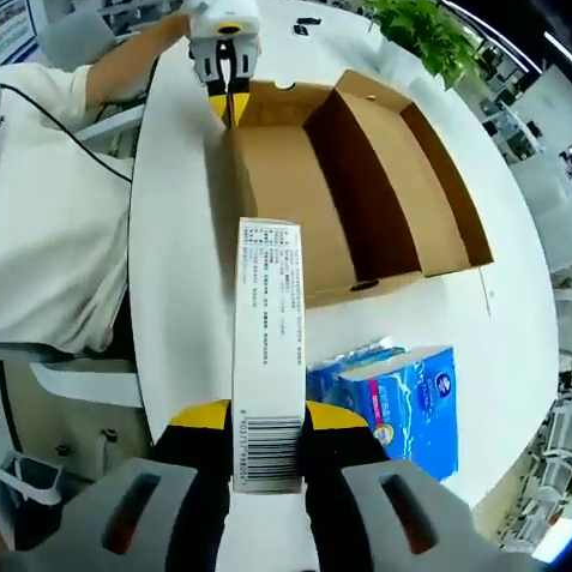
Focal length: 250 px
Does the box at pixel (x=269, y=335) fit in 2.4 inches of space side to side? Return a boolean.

true

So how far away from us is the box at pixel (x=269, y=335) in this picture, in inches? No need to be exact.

The camera is separated from the box at pixel (x=269, y=335) by 4 inches.

